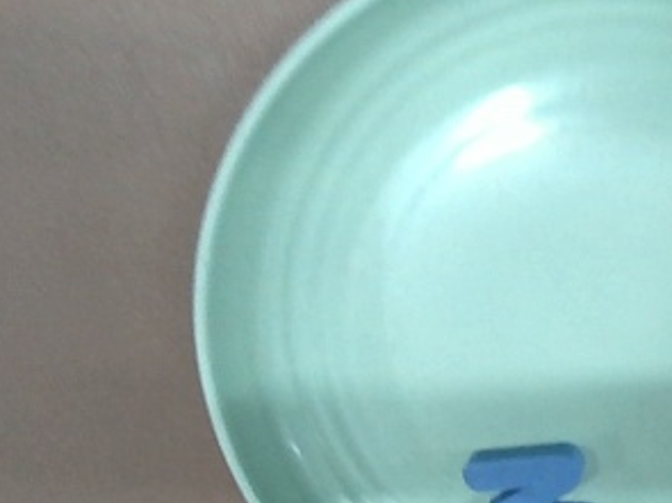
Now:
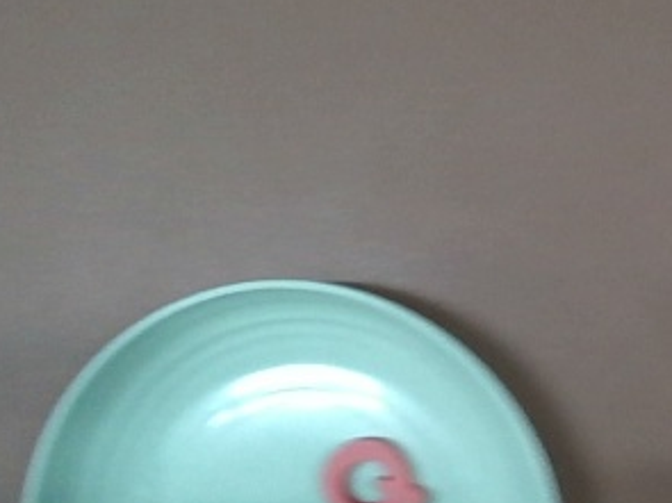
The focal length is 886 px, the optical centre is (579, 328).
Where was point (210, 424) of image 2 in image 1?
[460, 165]
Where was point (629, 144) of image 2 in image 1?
out of view
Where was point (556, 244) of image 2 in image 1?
out of view
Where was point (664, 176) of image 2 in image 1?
out of view
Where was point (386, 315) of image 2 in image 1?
out of view
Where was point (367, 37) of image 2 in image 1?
out of view
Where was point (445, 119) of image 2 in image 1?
out of view
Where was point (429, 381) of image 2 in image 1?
out of view
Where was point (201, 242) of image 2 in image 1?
out of view
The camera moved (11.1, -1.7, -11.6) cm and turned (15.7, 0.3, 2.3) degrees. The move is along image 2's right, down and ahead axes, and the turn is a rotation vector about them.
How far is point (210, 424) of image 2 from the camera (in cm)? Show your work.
Same point in image 1: (460, 165)
Lens distortion: small
Corrected for the turn = (460, 165) rotated by (-15.7, -0.3, -2.3) degrees = (455, 415)
Disparity in x = 455 - 210 = 245 px
Pixels from centre = 455 - 579 = -124 px
Depth = (focal length · move right - pixels from centre · move ahead) / disparity = (886 · 11.1 - (-124) · (-11.6)) / 245 = (9834.6 - 1438.4) / 245 = 8396.2 / 245 = 34.3 cm
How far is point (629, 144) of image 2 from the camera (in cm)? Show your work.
Same point in image 1: out of view, so can't triangulate
Depth ≈ 33.0 cm
